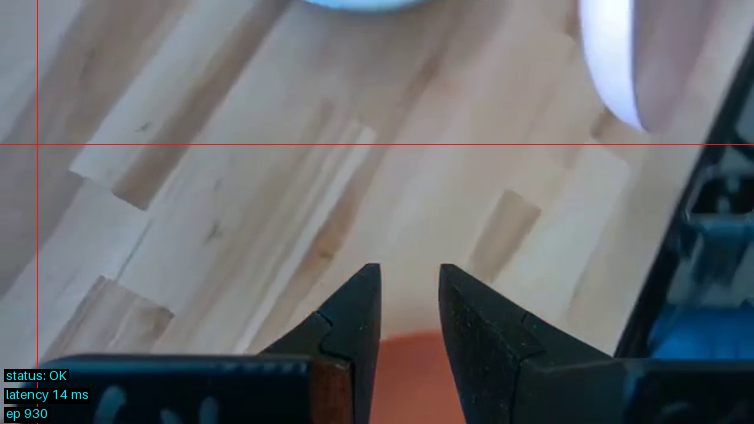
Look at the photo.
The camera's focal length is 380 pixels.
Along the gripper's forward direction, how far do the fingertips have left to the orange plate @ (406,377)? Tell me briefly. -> 8.8 cm forward.
